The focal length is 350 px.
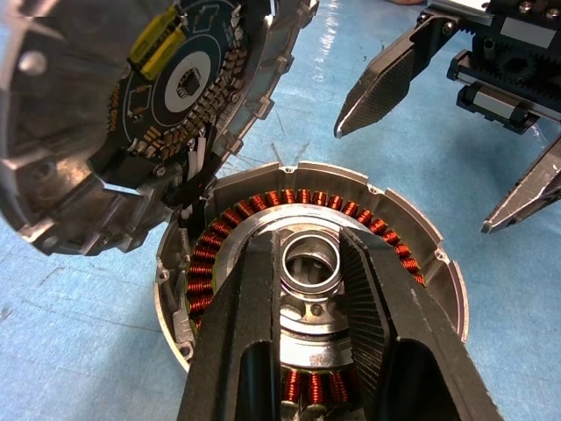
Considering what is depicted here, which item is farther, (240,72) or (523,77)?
(523,77)

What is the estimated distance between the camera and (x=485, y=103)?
6.31 inches

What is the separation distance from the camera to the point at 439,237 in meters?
0.114

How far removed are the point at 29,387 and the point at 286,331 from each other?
0.266ft

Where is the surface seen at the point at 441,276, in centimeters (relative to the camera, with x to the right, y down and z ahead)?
(5.1, 2.1, 11.0)

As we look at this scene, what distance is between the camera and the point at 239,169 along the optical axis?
7.03 inches

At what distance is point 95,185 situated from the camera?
0.242 feet

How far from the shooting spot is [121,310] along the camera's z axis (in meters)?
0.123

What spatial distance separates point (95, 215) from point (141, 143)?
2.0 cm

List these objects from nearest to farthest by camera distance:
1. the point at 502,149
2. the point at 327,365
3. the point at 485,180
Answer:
the point at 327,365 < the point at 485,180 < the point at 502,149

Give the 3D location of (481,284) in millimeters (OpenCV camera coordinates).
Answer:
(86, 31, 147)

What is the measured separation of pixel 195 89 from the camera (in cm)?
8.7

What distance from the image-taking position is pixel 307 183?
13.2 cm

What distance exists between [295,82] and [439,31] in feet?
0.368

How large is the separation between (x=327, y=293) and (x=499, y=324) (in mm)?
84

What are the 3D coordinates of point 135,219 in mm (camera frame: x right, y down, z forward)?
(-38, 2, 91)

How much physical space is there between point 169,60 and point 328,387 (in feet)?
0.280

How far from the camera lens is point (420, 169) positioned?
19.6 cm

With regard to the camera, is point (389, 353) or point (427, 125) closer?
point (389, 353)

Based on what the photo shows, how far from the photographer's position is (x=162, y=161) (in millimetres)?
92

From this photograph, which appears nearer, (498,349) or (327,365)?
(327,365)

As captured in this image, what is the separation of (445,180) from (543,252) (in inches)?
2.27

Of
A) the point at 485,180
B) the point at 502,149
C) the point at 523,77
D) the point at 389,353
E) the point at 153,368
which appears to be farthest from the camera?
the point at 502,149
